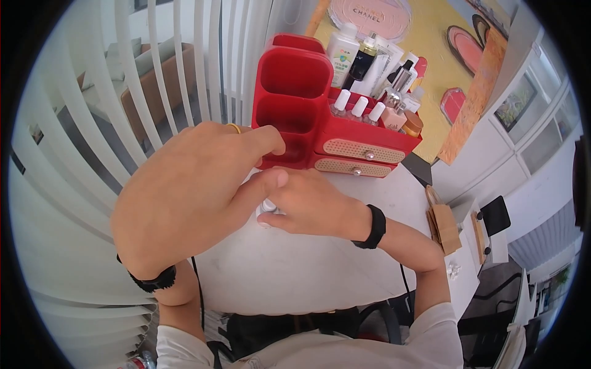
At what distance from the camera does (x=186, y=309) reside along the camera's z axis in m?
0.190

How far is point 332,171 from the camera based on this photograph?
1.382 feet

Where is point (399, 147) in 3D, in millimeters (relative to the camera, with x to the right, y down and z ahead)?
(210, -77, 353)

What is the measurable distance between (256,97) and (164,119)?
0.341 meters

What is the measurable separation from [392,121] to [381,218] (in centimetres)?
19.2

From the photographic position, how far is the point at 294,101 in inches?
12.22

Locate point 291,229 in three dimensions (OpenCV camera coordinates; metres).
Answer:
(-0.011, 0.060, 0.244)

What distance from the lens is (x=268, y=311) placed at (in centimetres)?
29.4

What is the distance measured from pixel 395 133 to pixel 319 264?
293 mm

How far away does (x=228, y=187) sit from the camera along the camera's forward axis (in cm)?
9.8

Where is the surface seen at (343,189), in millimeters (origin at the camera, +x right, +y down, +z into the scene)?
(104, 14, 438)

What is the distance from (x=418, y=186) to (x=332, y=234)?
44.9 centimetres

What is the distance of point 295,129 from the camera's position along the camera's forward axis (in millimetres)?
404

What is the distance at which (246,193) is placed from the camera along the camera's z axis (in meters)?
0.125

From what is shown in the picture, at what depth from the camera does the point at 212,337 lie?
2.164 ft

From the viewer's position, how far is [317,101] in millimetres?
311

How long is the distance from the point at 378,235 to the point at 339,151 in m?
0.189
